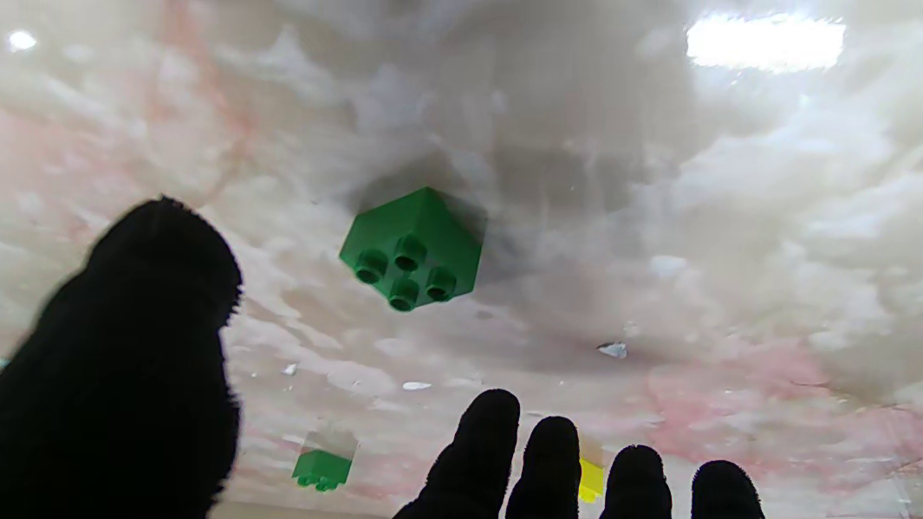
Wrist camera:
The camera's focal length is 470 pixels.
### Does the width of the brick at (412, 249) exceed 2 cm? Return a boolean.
True

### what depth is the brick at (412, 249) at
Roughly 14.0 cm

